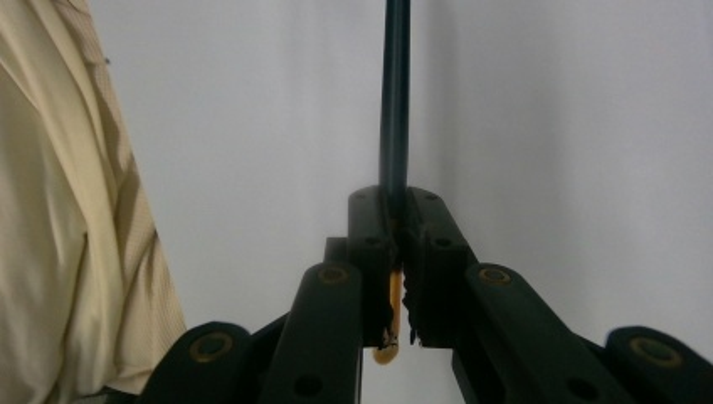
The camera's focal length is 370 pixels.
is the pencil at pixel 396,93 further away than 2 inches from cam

yes

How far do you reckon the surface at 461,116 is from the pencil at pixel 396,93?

3.6 inches

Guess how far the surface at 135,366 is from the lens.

10.8 inches

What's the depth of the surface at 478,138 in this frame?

7.1 inches

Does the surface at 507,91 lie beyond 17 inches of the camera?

no

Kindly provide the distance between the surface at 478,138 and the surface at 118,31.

7.3 inches

